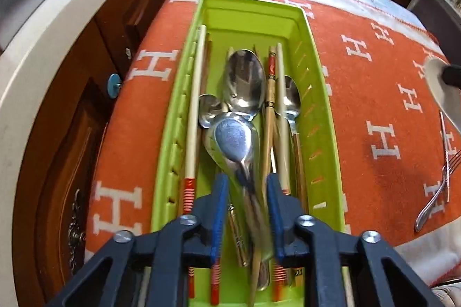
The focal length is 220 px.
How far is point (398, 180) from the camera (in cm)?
18.7
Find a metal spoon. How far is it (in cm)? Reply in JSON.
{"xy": [245, 77], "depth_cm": 18.3}
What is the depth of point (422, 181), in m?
0.189
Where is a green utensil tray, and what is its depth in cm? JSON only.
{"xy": [237, 22], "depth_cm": 23.5}
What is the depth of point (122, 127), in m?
0.174
